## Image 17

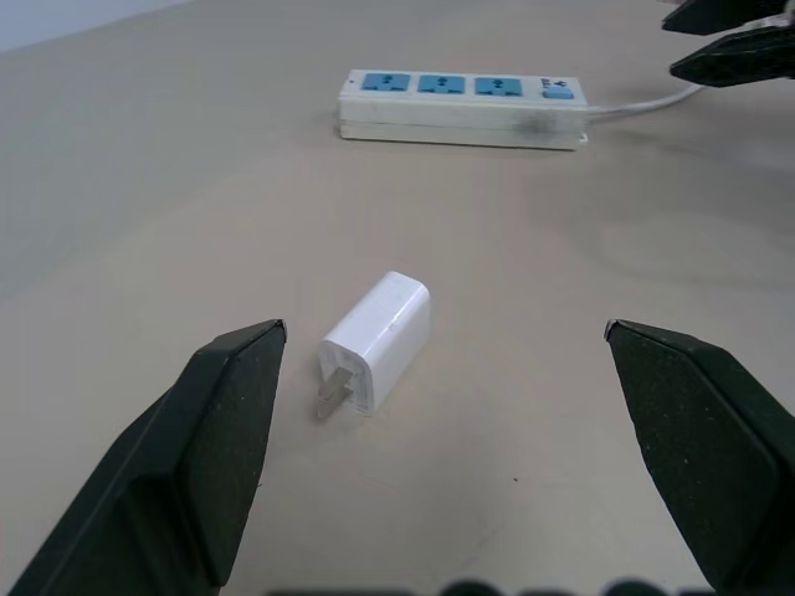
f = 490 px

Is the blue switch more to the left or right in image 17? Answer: right
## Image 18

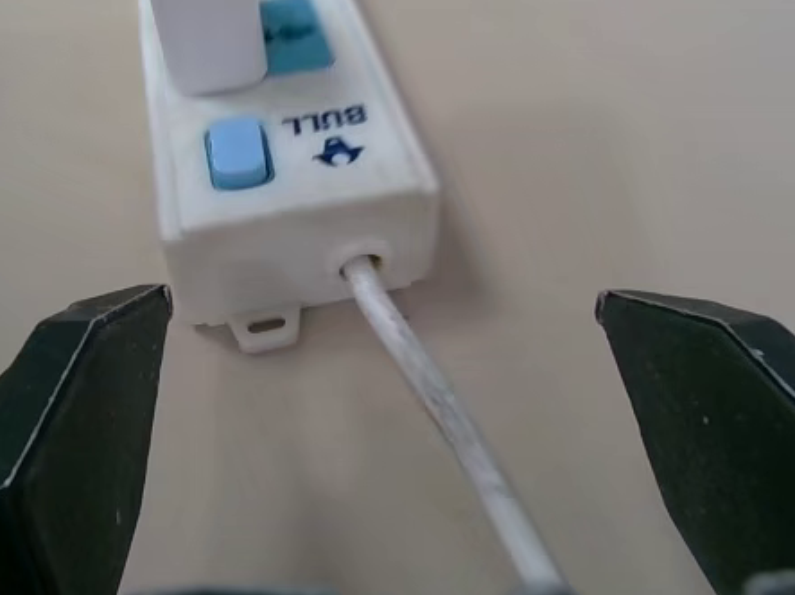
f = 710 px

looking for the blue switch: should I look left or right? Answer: left
